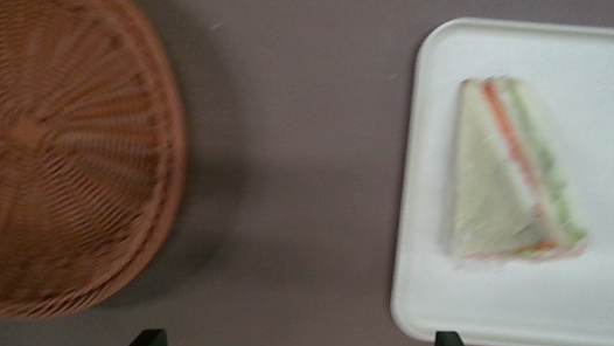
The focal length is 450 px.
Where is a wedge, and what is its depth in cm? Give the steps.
Pixel: (513, 174)
Edges: (519, 81), (519, 257)
Apparent size = 257 - 81 = 176 px
Actual size ≈ 13.8 cm
Distance from the camera = focal length * actual size / apparent size = 450 * 13.8 / 176 = 35.3 cm
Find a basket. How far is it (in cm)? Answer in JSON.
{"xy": [60, 126], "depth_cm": 37.4}
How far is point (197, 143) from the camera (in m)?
0.384
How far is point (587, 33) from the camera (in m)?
0.348
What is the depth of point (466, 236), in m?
0.378
